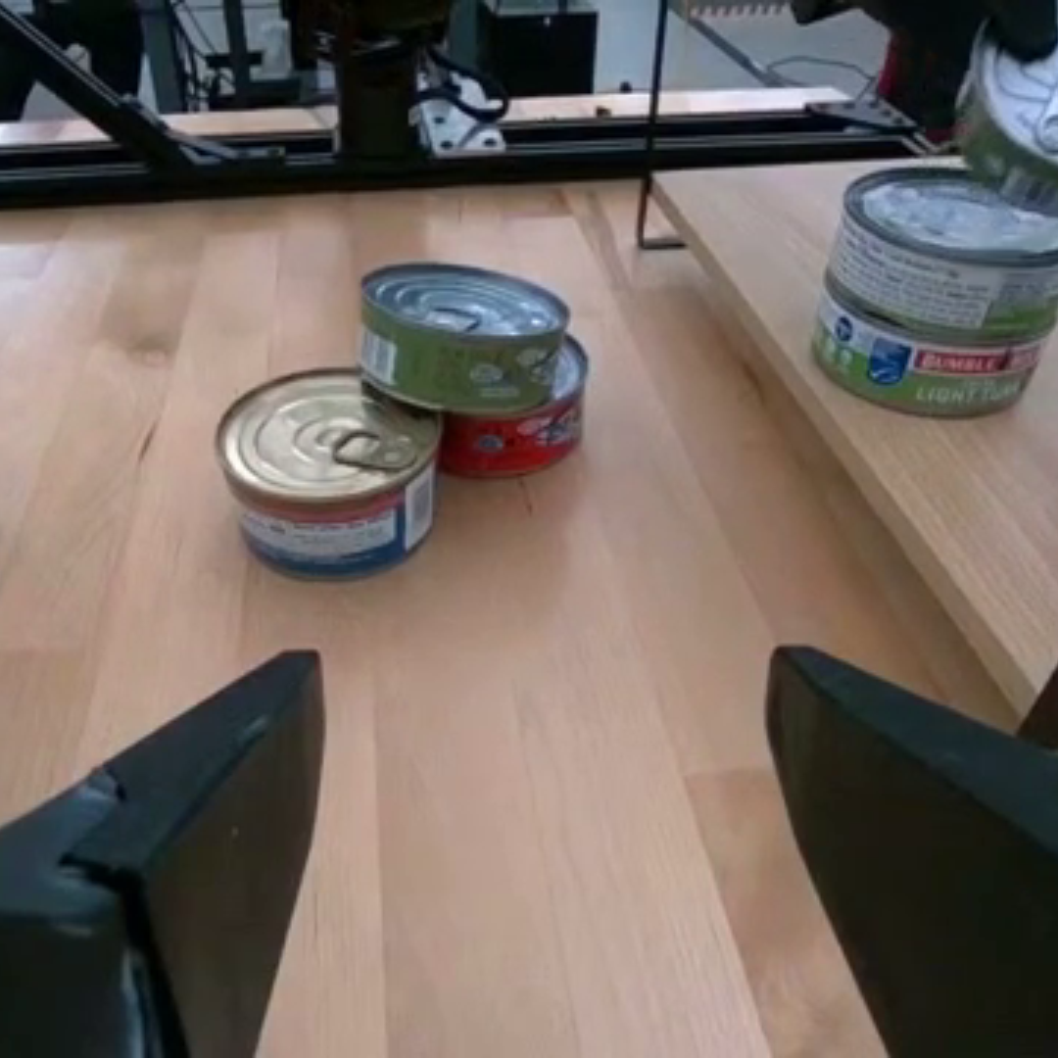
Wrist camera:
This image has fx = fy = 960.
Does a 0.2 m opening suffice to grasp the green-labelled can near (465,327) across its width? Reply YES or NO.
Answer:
YES.
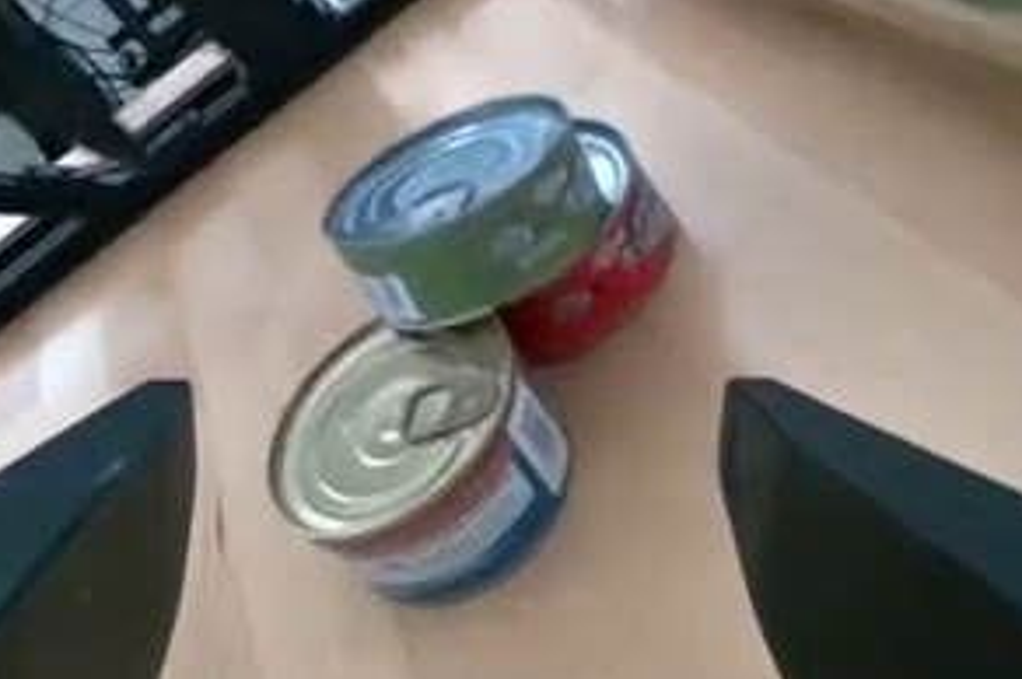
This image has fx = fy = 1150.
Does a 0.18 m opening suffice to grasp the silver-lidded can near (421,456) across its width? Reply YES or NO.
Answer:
YES.
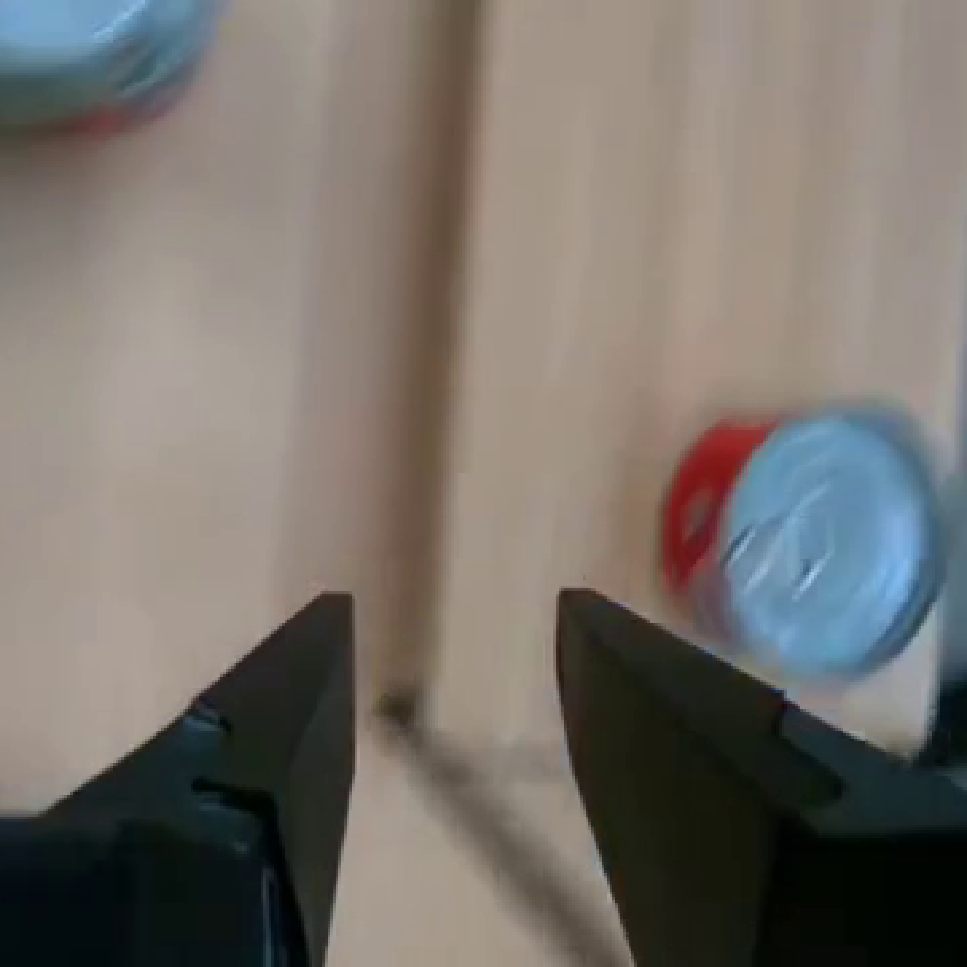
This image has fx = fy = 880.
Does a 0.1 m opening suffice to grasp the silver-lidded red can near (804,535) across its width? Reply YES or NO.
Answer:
YES.
